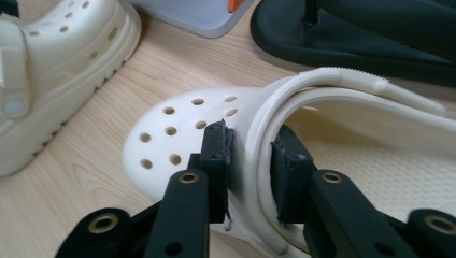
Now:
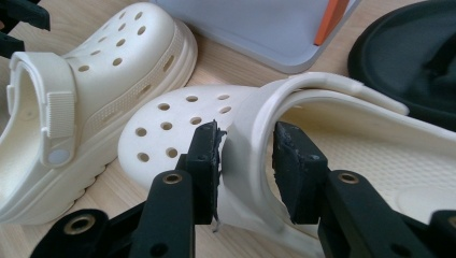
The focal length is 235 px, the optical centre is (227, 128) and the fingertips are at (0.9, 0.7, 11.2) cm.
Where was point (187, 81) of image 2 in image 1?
[133, 51]
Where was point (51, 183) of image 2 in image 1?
[9, 133]
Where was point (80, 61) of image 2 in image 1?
[31, 29]
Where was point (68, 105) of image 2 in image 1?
[19, 61]
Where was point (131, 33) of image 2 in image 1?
[77, 7]
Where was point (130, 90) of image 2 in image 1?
[78, 55]
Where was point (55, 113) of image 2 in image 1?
[7, 66]
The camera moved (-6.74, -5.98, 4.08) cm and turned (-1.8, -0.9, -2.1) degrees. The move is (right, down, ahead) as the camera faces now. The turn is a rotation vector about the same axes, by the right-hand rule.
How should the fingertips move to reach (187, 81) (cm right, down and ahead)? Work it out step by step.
Match in image 1: (133, 51)
Lens distortion: small
Corrected for the turn = (133, 51) rotated by (1.8, 0.9, 2.1) degrees = (139, 40)
Parallax in x = 139 - 187 = -48 px
Pixels from centre = 139 - 227 = -88 px
Depth = (focal length * move right - pixels from centre * move ahead) / parallax = (235 * (-6.74) - (-88) * 4.08) / (-48) = (-1583.9 - (-359.04)) / (-48) = -1224.86 / (-48) = 25.5 cm
Right of the camera = (x - centre x) * depth / focal length = (187 - 227) * 25.5 / 235 = -4.3 cm
Down from the camera = (y - centre y) * depth / focal length = (81 - 128) * 25.5 / 235 = -5.1 cm
From the fingertips = (right, down, depth) - fingertips = (-4.3, -5.1, 25.5) - (0.9, 0.7, 11.2) = (-5.2, -5.8, 14.3) cm
Would the fingertips close on that exact spot? no
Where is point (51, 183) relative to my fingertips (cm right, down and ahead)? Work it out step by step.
Match in image 1: (9, 133)
Lens distortion: small
Corrected for the turn = (9, 133) rotated by (1.8, 0.9, 2.1) degrees = (16, 118)
Parallax in y = 118 - 183 = -65 px
Pixels from centre = 118 - 128 = -10 px
Depth = (focal length * move down - pixels from centre * move ahead) / parallax = (235 * (-5.98) - (-10) * 4.08) / (-65) = (-1405.3 - (-40.8)) / (-65) = -1364.5 / (-65) = 21.0 cm
Right of the camera: about -15.9 cm
Down from the camera: about 5.0 cm
From the fingertips = (right, down, depth) - fingertips = (-15.9, 5.0, 21.0) - (0.9, 0.7, 11.2) = (-16.8, 4.3, 9.8) cm
Would the fingertips close on that exact spot? no
